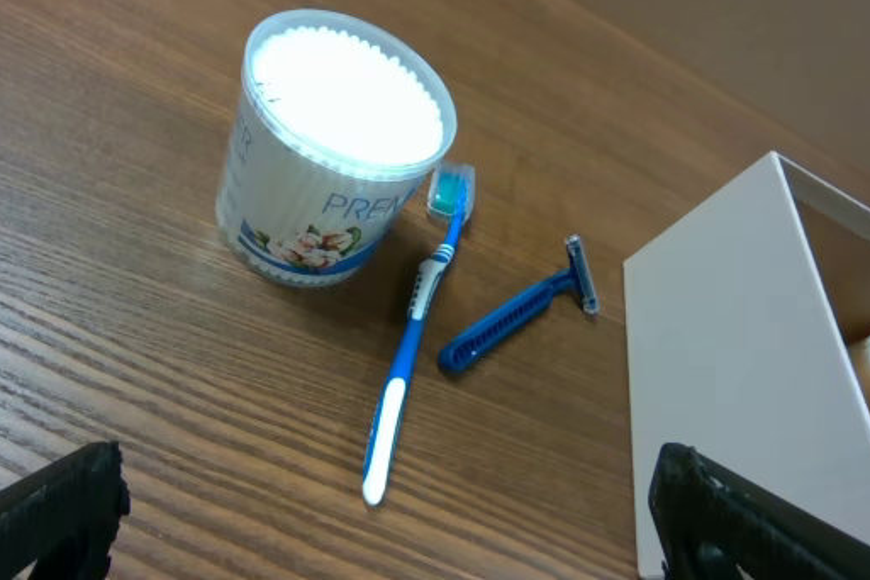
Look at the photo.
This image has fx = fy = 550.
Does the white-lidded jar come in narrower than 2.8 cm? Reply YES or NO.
NO
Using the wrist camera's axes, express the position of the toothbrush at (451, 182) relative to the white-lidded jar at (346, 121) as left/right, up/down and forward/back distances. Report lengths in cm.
Right 5 cm, down 0 cm, forward 11 cm
